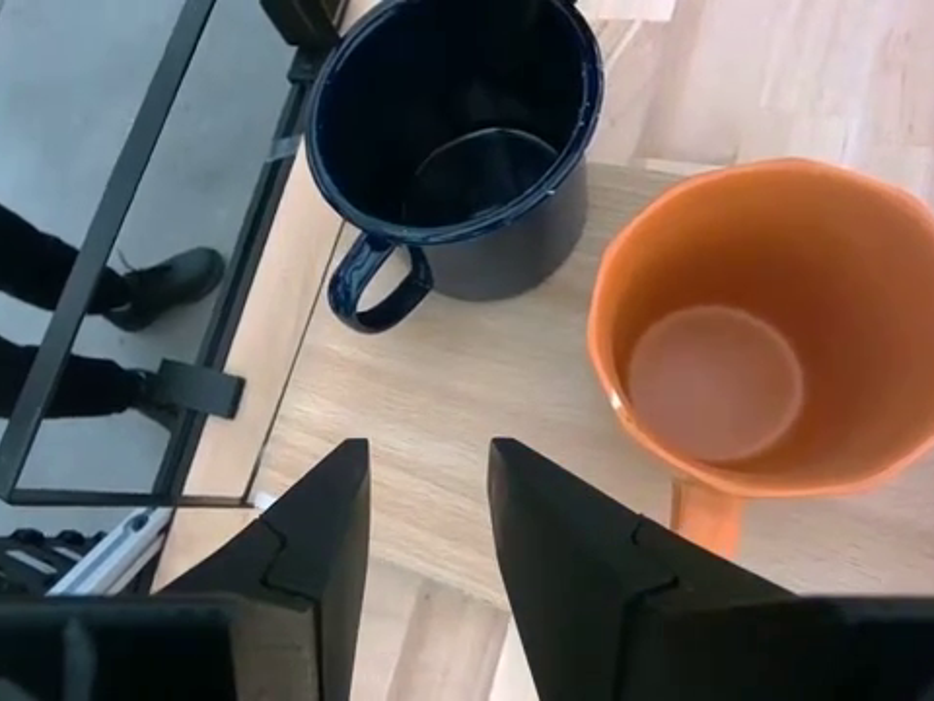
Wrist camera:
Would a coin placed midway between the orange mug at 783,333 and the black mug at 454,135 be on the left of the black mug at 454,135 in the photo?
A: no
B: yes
A
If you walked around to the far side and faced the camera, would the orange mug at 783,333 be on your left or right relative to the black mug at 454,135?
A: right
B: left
B
